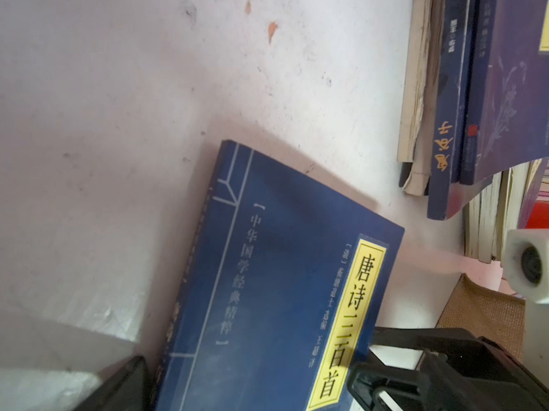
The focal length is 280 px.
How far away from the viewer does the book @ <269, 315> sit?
12.0 cm
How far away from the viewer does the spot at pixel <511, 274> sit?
16.3 cm
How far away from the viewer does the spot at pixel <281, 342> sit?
12.7 cm
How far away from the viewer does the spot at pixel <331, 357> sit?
15.2 cm
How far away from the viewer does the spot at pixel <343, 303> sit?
15.1 cm
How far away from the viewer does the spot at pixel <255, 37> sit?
10.7 cm
